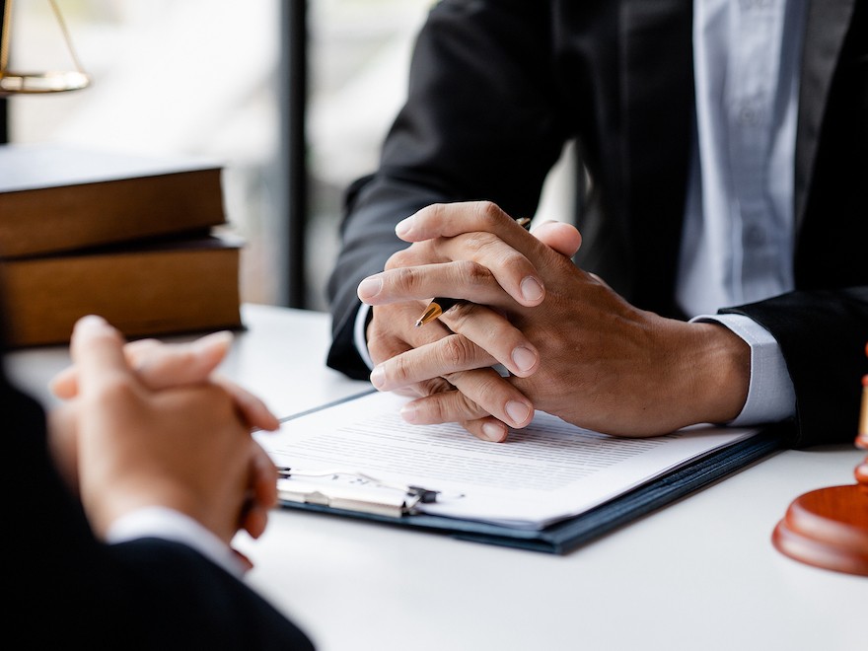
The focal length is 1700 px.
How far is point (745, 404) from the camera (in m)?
0.887
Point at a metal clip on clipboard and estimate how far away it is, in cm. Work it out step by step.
Location: (351, 491)
Opposite edges: (278, 483), (436, 500)
Apparent span = sqrt((436 - 278)^2 + (500 - 483)^2) = 159 px
Real span: about 7.0 cm
Distance = focal length * real span / apparent span = 1700 * 7.0 / 159 = 74.8 cm
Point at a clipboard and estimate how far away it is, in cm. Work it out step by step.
Location: (528, 539)
Opposite edges: (289, 508), (788, 443)
Apparent span = sqrt((788 - 289)^2 + (508 - 443)^2) = 503 px
Real span: about 22.1 cm
Distance = focal length * real span / apparent span = 1700 * 22.1 / 503 = 74.7 cm
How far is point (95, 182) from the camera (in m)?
1.070
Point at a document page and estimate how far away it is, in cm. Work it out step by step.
Location: (481, 467)
Opposite edges: (256, 436), (756, 432)
Apparent span = sqrt((756 - 256)^2 + (436 - 432)^2) = 500 px
Real span: about 24.0 cm
Distance = focal length * real span / apparent span = 1700 * 24.0 / 500 = 81.6 cm
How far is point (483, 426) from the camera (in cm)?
86.1
